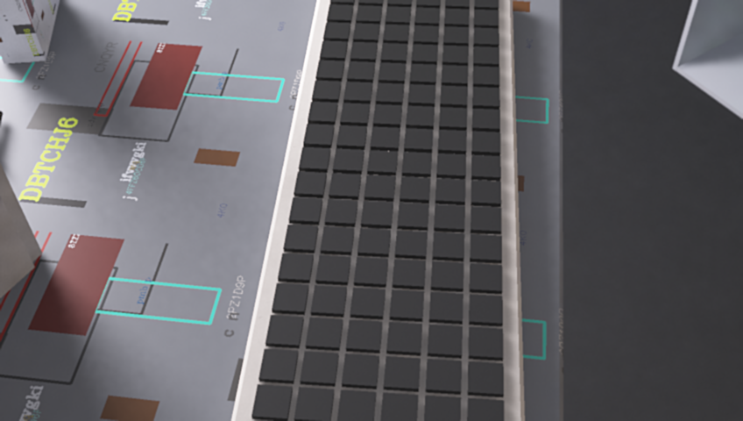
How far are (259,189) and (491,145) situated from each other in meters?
0.133

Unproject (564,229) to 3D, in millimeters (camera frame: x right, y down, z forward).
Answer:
(310, 30, 1457)

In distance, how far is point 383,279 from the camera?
449 millimetres

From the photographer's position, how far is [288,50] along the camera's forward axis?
594 mm

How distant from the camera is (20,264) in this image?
1.539 feet

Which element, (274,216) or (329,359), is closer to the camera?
(329,359)

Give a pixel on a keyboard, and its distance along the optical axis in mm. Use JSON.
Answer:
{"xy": [395, 224], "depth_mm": 476}

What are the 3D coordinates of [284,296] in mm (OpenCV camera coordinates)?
(-43, 42, 443)

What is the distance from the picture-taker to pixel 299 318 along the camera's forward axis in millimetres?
434

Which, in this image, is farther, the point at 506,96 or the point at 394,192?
the point at 506,96

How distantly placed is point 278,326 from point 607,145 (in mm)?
1247

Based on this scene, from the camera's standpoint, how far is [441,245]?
46.2cm

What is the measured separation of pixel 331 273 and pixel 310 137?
98 millimetres

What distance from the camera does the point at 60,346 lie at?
1.465 ft

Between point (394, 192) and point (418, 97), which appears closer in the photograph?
point (394, 192)

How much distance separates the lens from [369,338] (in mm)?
426

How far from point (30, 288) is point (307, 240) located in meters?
0.146

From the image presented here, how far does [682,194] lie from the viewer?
1.502 meters
